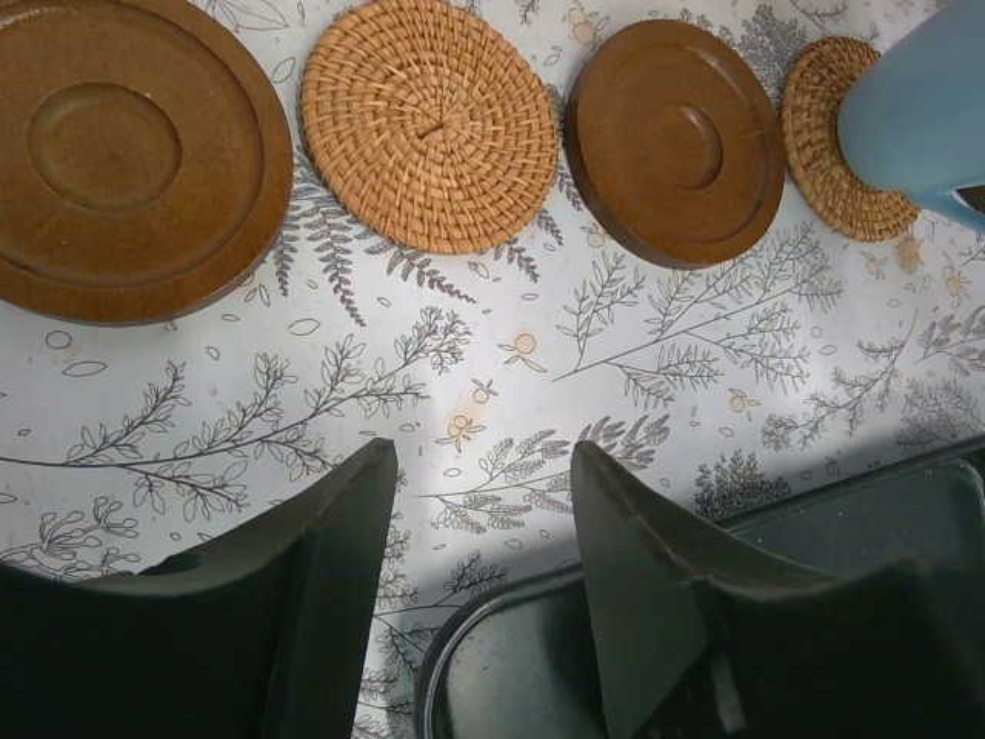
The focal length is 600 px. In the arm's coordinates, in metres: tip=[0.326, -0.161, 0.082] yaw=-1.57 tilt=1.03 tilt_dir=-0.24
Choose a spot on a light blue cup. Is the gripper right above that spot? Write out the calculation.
Light blue cup: at (911, 116)
Where the gripper would land: (412, 450)
Offset right in the image ≈ 0.200 m
Offset up in the image ≈ 0.140 m
Image right, in the arm's axes = (cos(yaw), sin(yaw)) = (cos(-1.57), sin(-1.57)) = (0.001, -1.000)
Image up, in the arm's axes = (-sin(yaw), cos(yaw)) = (1.000, 0.001)
Move = offset right × image right + offset up × image up = 0.200 × (0.001, -1.000) + 0.140 × (1.000, 0.001) = (0.140, -0.200) m
Goal = tip + move = (0.326, -0.161) + (0.140, -0.200) = (0.466, -0.361) m
Distance to move = √(0.140² + (-0.200)²) = 0.244 m
Lined up (within 0.02 m)? 0.244 ≥ 0.02, so no
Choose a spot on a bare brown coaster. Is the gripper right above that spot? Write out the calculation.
Bare brown coaster: at (433, 130)
Where the gripper would land: (412, 450)
Offset right in the image ≈ 0.004 m
Offset up in the image ≈ 0.118 m
Image right, in the arm's axes = (cos(yaw), sin(yaw)) = (cos(-1.57), sin(-1.57)) = (0.001, -1.000)
Image up, in the arm's axes = (-sin(yaw), cos(yaw)) = (1.000, 0.001)
Move = offset right × image right + offset up × image up = 0.004 × (0.001, -1.000) + 0.118 × (1.000, 0.001) = (0.118, -0.004) m
Goal = tip + move = (0.326, -0.161) + (0.118, -0.004) = (0.444, -0.165) m
Distance to move = √(0.118² + (-0.004)²) = 0.118 m
Lined up (within 0.02 m)? 0.118 ≥ 0.02, so no
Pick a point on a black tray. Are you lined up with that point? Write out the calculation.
Black tray: at (508, 670)
Where the gripper would land: (412, 450)
Offset right in the image ≈ 0.037 m
Offset up in the image ≈ -0.081 m
Image right, in the arm's axes = (cos(yaw), sin(yaw)) = (cos(-1.57), sin(-1.57)) = (0.001, -1.000)
Image up, in the arm's axes = (-sin(yaw), cos(yaw)) = (1.000, 0.001)
Move = offset right × image right + offset up × image up = 0.037 × (0.001, -1.000) + (-0.081) × (1.000, 0.001) = (-0.081, -0.037) m
Goal = tip + move = (0.326, -0.161) + (-0.081, -0.037) = (0.245, -0.198) m
Distance to move = √((-0.081)² + (-0.037)²) = 0.089 m
Lined up (within 0.02 m)? 0.089 ≥ 0.02, so no
